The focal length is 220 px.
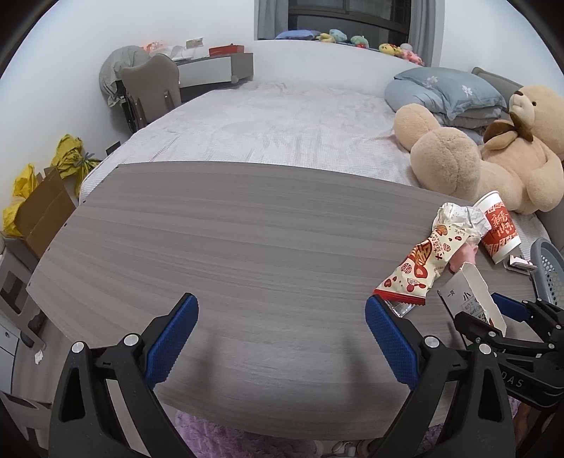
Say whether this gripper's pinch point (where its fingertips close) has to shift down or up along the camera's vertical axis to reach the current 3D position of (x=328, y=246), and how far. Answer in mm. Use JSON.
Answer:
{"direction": "up", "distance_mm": 25}

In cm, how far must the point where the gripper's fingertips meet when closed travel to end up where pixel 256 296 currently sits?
4.7

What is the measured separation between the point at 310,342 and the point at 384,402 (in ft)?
0.251

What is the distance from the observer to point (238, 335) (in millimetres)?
147

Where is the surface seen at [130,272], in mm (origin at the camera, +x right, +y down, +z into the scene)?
(-154, 36, 177)

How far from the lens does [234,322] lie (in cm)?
15.4

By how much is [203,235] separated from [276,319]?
0.113 metres

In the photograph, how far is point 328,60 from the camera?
1188mm

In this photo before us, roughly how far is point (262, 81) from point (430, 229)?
1697 mm

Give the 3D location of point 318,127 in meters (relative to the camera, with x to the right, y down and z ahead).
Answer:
(0.125, -0.381, 0.679)

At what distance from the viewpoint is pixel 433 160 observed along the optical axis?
14.11 inches

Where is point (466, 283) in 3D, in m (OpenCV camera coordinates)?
(0.160, 0.041, 0.135)

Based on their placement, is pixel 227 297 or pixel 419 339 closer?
pixel 419 339

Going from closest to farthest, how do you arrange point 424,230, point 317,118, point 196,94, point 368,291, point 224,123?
1. point 368,291
2. point 424,230
3. point 224,123
4. point 317,118
5. point 196,94

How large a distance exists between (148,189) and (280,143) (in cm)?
40.3

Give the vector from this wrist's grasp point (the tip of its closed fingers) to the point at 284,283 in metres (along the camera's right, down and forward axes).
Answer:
(0.002, 0.005, 0.048)

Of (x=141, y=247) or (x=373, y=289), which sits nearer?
(x=373, y=289)

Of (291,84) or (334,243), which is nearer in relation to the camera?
(334,243)

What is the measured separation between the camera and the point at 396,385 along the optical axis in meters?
0.117

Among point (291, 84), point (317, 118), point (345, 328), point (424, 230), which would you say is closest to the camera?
point (345, 328)

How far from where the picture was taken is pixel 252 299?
168 millimetres

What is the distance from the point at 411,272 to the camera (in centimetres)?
14.8

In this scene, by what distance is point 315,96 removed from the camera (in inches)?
41.39

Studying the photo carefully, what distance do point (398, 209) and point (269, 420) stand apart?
263 mm

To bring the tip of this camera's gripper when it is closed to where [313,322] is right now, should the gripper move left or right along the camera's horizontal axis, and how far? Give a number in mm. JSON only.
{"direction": "right", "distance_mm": 24}

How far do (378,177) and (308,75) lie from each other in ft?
4.460

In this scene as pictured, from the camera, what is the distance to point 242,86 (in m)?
1.208
